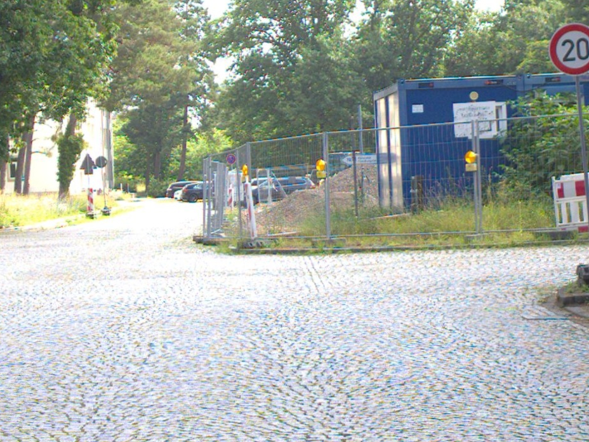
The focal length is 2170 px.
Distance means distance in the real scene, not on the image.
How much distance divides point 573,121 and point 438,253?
7.84 meters

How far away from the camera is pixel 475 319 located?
2273cm

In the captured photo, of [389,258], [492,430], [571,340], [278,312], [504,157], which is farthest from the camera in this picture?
[504,157]

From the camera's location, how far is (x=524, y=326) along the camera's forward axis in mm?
21677

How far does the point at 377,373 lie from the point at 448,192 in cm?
2588

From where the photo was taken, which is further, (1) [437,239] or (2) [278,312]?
(1) [437,239]

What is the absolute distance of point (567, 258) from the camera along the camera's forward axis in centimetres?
3194

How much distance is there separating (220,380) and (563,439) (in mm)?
3985

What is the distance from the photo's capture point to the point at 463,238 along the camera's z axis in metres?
37.9

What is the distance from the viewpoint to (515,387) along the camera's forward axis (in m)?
15.5

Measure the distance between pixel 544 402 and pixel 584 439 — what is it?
6.55 feet

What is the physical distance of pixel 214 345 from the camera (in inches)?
742

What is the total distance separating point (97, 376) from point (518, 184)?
24.2 metres

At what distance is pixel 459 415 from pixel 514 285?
14.2 metres

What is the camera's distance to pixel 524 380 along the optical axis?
15.8 meters

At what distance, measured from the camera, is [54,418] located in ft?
44.8

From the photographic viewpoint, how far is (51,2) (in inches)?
3052

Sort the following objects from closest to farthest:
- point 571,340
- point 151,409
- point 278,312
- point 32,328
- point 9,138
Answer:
1. point 151,409
2. point 571,340
3. point 32,328
4. point 278,312
5. point 9,138

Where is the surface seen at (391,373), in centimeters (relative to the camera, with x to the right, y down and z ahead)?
(73, 114, 1642)

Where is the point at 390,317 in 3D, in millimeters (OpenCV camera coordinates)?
(992, 1005, 22741)

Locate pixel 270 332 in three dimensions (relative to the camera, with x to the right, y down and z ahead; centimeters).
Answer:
(-23, 104, 2054)
